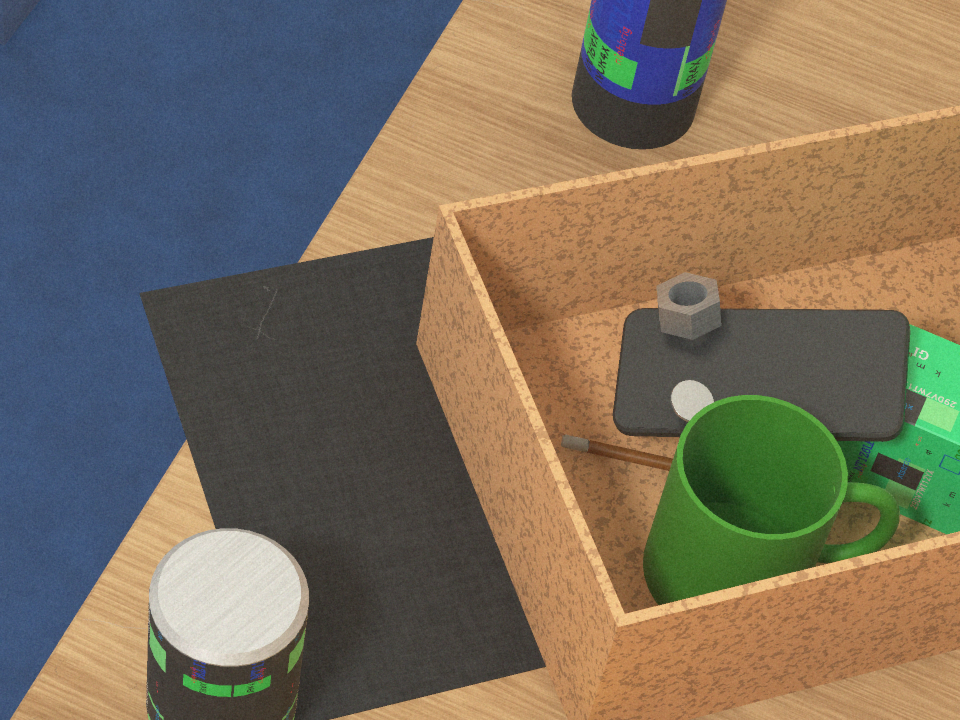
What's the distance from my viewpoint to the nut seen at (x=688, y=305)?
1.36 m or so.
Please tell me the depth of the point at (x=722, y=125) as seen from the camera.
Approximately 1.53 m.
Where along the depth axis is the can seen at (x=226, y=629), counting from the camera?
Roughly 1.16 m from the viewpoint.
